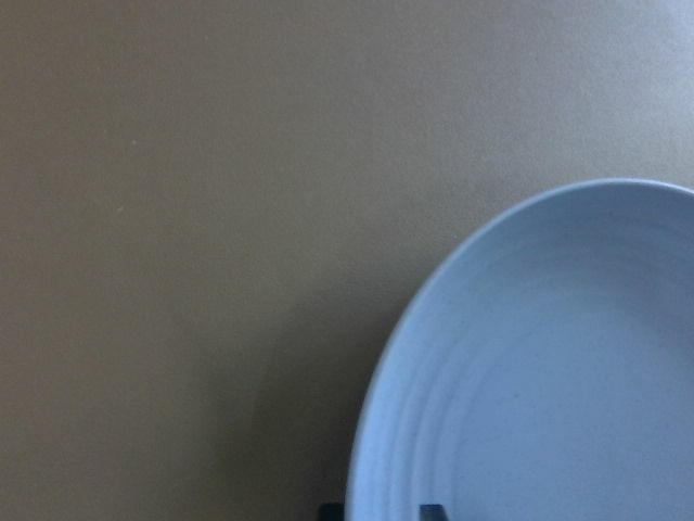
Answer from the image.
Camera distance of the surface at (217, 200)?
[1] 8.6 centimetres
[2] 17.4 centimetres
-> [2] 17.4 centimetres
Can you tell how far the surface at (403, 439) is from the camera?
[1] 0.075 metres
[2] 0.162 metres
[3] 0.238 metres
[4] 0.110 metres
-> [2] 0.162 metres
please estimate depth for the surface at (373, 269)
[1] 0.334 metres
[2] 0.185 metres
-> [2] 0.185 metres
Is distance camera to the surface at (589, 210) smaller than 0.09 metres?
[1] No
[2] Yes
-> [1] No
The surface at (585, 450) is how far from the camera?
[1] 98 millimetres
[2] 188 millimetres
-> [2] 188 millimetres
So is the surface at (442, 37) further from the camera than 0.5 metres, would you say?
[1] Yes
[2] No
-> [2] No
